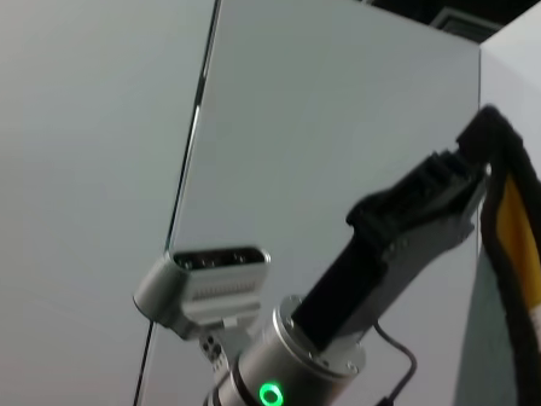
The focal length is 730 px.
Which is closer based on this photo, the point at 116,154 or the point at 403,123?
the point at 116,154

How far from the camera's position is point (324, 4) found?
3.324 ft

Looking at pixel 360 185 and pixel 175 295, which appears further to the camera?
pixel 360 185

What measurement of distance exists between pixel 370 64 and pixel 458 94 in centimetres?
14.0

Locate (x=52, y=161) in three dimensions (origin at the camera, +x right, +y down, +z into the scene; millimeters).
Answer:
(-237, -45, 793)

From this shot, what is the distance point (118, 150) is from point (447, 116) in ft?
1.526

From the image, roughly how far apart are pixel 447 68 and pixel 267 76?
28.6cm

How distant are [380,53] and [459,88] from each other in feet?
0.418

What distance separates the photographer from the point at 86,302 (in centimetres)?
75.2

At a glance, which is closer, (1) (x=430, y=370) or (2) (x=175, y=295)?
(2) (x=175, y=295)

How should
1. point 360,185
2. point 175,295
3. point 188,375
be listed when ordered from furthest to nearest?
point 360,185
point 188,375
point 175,295

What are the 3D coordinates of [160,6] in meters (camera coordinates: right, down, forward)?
(-0.139, -0.247, 0.912)

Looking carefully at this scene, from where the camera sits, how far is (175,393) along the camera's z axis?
750mm

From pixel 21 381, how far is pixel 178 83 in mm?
382

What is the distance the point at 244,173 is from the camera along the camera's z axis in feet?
2.856

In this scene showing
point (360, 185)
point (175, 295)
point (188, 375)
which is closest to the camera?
point (175, 295)

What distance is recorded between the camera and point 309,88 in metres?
0.950

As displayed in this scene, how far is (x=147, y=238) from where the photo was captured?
0.800m

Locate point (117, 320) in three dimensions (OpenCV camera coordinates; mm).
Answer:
(-157, 121, 757)

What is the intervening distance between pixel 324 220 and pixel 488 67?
0.390 meters

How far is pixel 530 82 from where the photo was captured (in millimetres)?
981

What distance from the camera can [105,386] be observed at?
729 millimetres

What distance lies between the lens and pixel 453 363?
2.877ft
